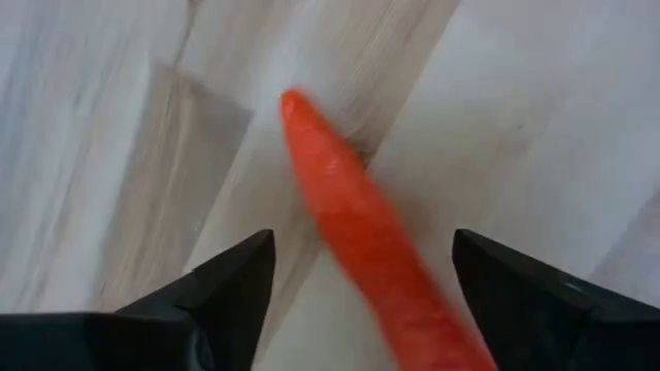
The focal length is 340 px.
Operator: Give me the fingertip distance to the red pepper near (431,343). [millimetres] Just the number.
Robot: 35
